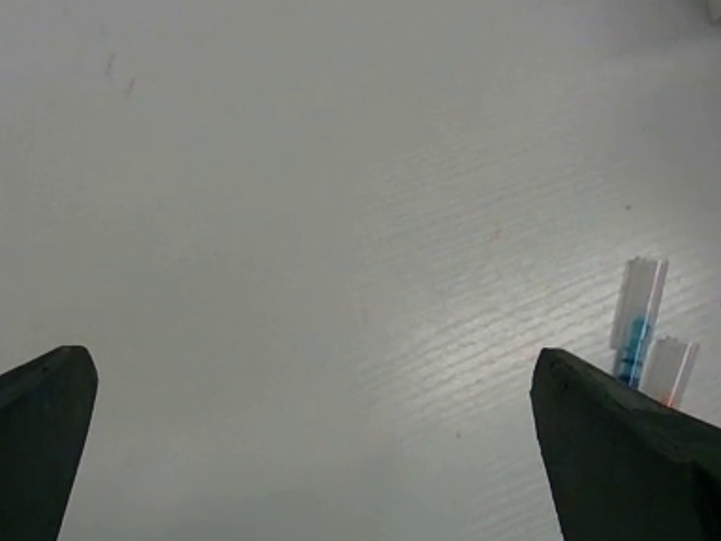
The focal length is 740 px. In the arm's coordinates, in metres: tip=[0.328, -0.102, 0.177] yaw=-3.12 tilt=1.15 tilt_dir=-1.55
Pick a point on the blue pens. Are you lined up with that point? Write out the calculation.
Blue pens: pixel (637, 331)
Where the gripper would land if lowered straight down: (330, 426)
Gap right in the picture ≈ 0.139 m
Gap up in the picture ≈ 0.040 m
Picture right, in the arm's axes = (cos(yaw), sin(yaw)) = (cos(-3.12), sin(-3.12)) = (-1.000, -0.022)
Picture up, in the arm's axes = (-sin(yaw), cos(yaw)) = (0.022, -1.000)
Move = gap right × picture right + gap up × picture up = 0.139 × (-1.000, -0.022) + 0.040 × (0.022, -1.000) = (-0.138, -0.043) m
Goal = tip + move = (0.328, -0.102) + (-0.138, -0.043) = (0.190, -0.145) m
Length of the move = √((-0.138)² + (-0.043)²) = 0.145 m
Lined up (within 0.02 m)? 0.145 ≥ 0.02, so no
